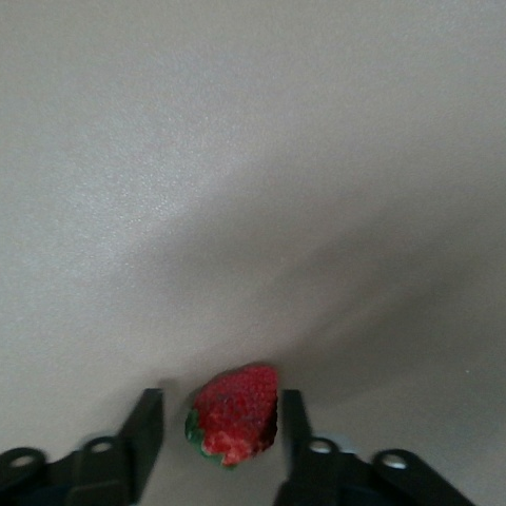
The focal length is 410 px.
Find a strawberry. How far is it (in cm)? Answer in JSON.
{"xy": [230, 424], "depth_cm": 13.7}
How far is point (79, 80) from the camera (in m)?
0.150
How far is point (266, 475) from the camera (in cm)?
16.5
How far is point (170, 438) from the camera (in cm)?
16.3
